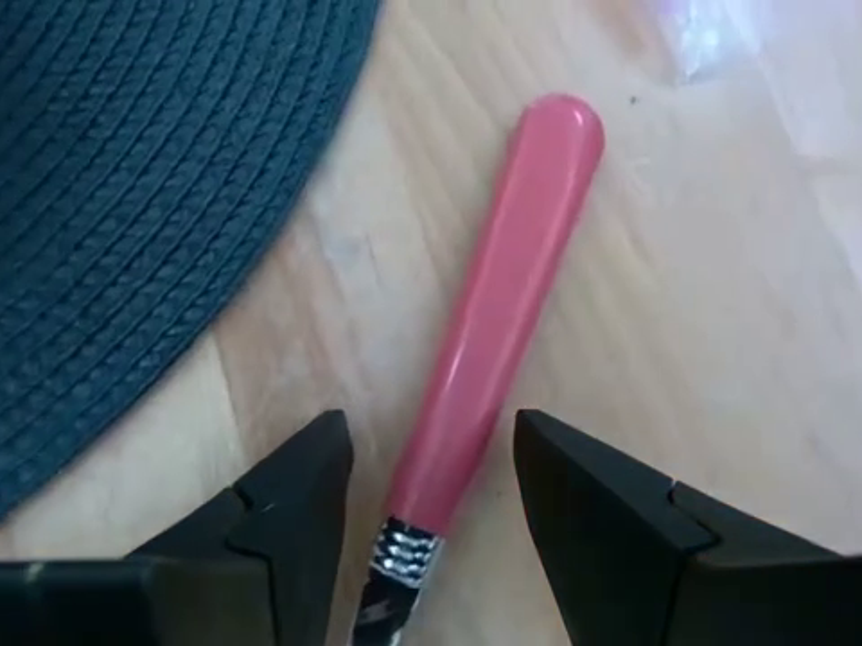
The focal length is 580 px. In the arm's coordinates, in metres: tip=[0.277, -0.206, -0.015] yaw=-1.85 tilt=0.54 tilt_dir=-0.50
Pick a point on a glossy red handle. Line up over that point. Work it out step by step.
Glossy red handle: pixel (500, 323)
Where the gripper would land: (424, 429)
Gap right in the image ≈ 0.010 m
Gap up in the image ≈ 0.017 m
Image right, in the arm's axes = (cos(yaw), sin(yaw)) = (cos(-1.85), sin(-1.85)) = (-0.276, -0.961)
Image up, in the arm's axes = (-sin(yaw), cos(yaw)) = (0.961, -0.276)
Move = gap right * image right + gap up * image up = 0.010 * (-0.276, -0.961) + 0.017 * (0.961, -0.276) = (0.014, -0.014) m
Target = tip + move = (0.277, -0.206) + (0.014, -0.014) = (0.291, -0.220) m
Length of the move = sqrt(0.014^2 + (-0.014)^2) = 0.01980 m
Lined up already (within 0.02 m)? 0.01980 < 0.02, so yes
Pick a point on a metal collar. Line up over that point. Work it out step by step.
Metal collar: pixel (403, 549)
Where the gripper would land: (424, 429)
Gap right in the image ≈ -0.007 m
Gap up in the image ≈ -0.020 m
Image right, in the arm's axes = (cos(yaw), sin(yaw)) = (cos(-1.85), sin(-1.85)) = (-0.276, -0.961)
Image up, in the arm's axes = (-sin(yaw), cos(yaw)) = (0.961, -0.276)
Move = gap right * image right + gap up * image up = -0.007 * (-0.276, -0.961) + (-0.020) * (0.961, -0.276) = (-0.017, 0.012) m
Target = tip + move = (0.277, -0.206) + (-0.017, 0.012) = (0.260, -0.194) m
Length of the move = sqrt((-0.017)^2 + 0.012^2) = 0.021 m
Lined up already (within 0.02 m)? 0.021 >= 0.02, so no
